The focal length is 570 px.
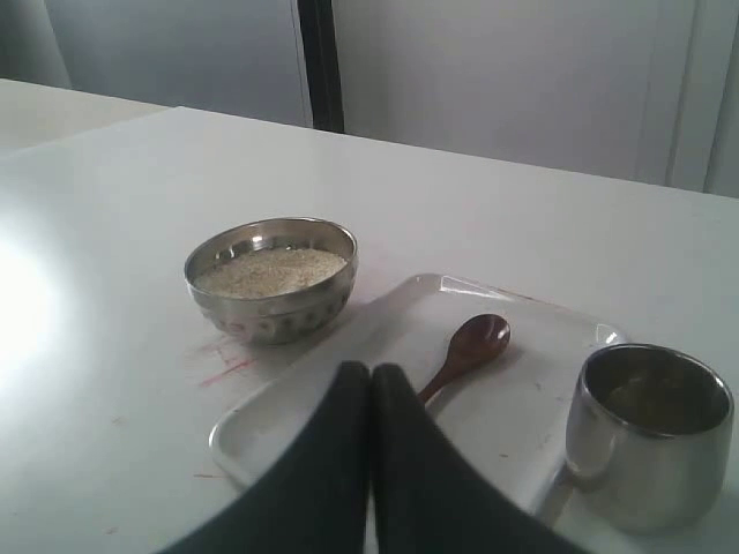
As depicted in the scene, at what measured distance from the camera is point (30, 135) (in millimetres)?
1095

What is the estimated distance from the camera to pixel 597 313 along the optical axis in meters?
0.472

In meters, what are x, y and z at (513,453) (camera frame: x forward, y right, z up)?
(0.350, 0.089, -0.123)

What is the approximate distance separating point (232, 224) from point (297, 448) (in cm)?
62.9

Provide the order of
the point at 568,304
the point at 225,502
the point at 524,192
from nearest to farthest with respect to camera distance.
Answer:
the point at 225,502 < the point at 568,304 < the point at 524,192

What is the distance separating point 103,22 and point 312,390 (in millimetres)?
1698

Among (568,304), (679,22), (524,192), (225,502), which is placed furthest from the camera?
(679,22)

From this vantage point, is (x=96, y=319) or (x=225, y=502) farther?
(x=96, y=319)

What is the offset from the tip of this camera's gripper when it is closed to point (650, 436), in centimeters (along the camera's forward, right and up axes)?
(15.0, 13.3, -5.5)

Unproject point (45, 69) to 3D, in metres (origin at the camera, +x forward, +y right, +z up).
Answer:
(1.970, -1.105, 0.622)

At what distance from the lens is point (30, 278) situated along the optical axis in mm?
607

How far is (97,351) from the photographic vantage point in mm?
482

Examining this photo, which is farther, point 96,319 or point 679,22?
point 679,22

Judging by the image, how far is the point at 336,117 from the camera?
1478 mm

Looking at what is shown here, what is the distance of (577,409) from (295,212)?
0.474m

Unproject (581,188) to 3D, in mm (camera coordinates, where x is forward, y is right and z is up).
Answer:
(699, 260, 76)

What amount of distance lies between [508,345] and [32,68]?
2.143 meters

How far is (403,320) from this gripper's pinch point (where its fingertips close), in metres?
0.366

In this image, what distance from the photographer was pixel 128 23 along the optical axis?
5.435ft

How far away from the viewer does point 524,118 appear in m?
1.162

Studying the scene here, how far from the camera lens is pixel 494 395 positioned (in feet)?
1.299

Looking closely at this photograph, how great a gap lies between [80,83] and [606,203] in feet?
6.065

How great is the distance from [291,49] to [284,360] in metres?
1.105

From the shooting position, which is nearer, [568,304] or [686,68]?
[568,304]

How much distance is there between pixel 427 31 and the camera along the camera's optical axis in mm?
1208

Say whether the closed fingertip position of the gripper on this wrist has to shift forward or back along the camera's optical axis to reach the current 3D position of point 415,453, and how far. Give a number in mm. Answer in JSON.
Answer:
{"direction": "back", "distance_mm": 43}

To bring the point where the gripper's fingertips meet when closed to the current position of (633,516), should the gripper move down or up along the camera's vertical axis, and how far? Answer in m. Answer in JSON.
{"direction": "down", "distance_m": 0.105}
